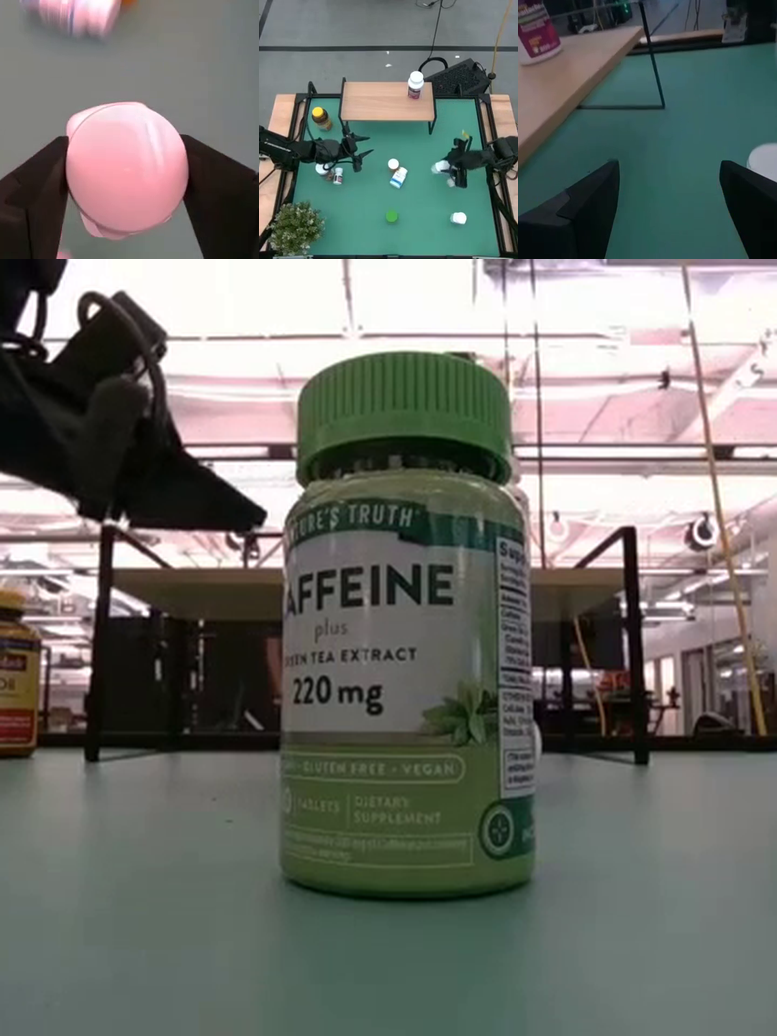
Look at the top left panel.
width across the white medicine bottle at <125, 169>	38 mm
